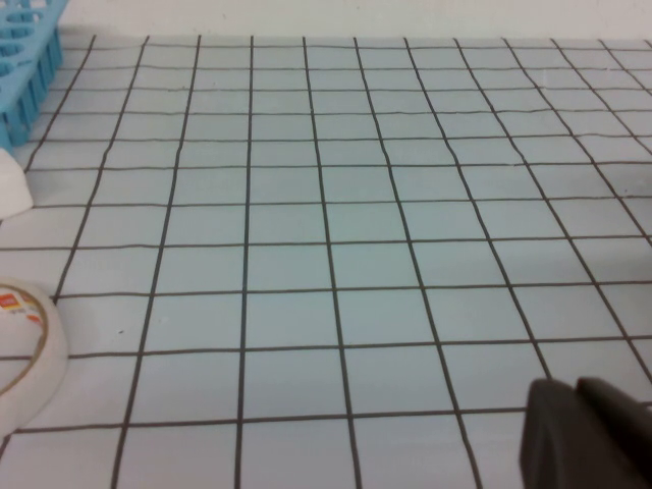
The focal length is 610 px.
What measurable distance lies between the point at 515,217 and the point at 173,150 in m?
0.222

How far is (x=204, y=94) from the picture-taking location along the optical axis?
46.3 centimetres

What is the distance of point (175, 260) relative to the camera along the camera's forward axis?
1.076 feet

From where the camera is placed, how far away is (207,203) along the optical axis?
366 mm

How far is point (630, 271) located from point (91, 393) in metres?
0.285

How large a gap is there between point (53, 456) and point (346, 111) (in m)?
0.310

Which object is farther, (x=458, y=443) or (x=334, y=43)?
(x=334, y=43)

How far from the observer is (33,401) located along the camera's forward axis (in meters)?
0.252

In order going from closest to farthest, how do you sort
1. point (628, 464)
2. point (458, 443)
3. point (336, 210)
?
1. point (628, 464)
2. point (458, 443)
3. point (336, 210)

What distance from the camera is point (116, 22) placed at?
1.726ft

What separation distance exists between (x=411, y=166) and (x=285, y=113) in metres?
0.105

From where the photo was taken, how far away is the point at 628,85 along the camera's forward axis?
51.7 centimetres

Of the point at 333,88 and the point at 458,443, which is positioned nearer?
the point at 458,443

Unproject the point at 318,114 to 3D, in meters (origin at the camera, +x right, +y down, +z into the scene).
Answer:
(0.000, -0.101, 0.451)

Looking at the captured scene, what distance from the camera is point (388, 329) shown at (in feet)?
0.988

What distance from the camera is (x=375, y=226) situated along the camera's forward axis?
14.14 inches

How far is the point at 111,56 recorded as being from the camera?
19.68 inches

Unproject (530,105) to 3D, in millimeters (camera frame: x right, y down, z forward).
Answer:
(164, -114, 480)

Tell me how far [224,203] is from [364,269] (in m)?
0.096

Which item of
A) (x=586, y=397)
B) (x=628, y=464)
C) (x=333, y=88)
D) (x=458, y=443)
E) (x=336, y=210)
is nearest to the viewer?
(x=628, y=464)

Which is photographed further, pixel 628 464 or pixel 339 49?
pixel 339 49

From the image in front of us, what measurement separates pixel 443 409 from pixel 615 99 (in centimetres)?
34.9

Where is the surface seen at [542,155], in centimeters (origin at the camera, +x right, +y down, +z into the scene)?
(15.5, -6.7, 42.8)
